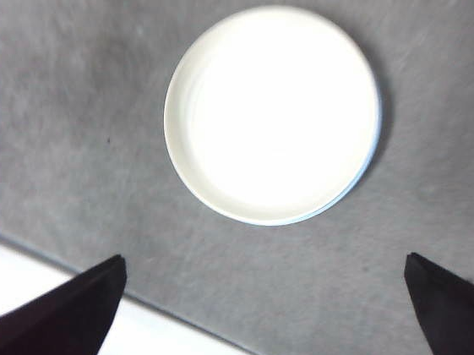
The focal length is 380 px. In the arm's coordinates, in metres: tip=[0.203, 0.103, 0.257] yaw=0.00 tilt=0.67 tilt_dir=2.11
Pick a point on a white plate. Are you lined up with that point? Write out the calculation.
White plate: pixel (272, 104)
Going straight down, the gripper lands at: (364, 256)
Offset right in the image: about -0.082 m
Offset up in the image: about 0.146 m
Image right, in the arm's axes = (cos(yaw), sin(yaw)) = (cos(0.00), sin(0.00)) = (1.000, 0.000)
Image up, in the arm's axes = (-sin(yaw), cos(yaw)) = (0.000, 1.000)
Move = offset right * image right + offset up * image up = -0.082 * (1.000, 0.000) + 0.146 * (0.000, 1.000) = (-0.082, 0.146) m
Target = tip + move = (0.203, 0.103) + (-0.082, 0.146) = (0.121, 0.249) m
Length of the move = sqrt((-0.082)^2 + 0.146^2) = 0.167 m
Lined up (within 0.02 m)? 0.167 >= 0.02, so no
